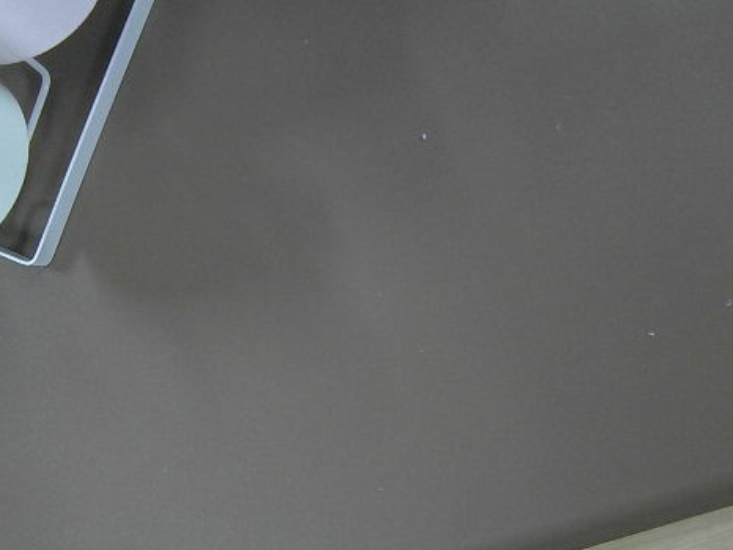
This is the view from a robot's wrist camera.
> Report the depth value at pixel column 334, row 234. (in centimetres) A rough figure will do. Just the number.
34
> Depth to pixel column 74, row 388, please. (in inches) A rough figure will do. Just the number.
14
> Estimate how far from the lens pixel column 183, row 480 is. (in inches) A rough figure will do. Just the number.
13
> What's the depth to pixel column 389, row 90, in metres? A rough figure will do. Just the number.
0.34
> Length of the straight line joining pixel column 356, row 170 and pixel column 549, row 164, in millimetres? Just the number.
87
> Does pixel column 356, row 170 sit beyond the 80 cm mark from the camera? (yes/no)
No
